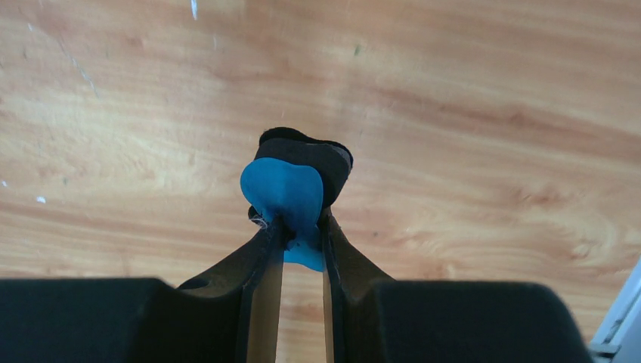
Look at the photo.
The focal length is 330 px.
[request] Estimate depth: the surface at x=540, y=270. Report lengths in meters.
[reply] 0.273 m
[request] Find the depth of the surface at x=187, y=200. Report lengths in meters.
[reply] 0.243 m
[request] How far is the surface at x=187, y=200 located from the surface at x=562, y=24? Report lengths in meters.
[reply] 0.282 m
